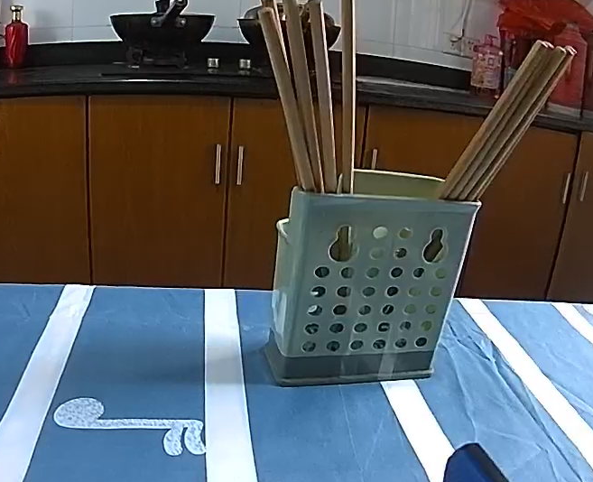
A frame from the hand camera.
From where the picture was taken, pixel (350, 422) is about 14 in away.
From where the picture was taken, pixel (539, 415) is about 15 in away.
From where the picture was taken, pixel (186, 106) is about 56 in away.
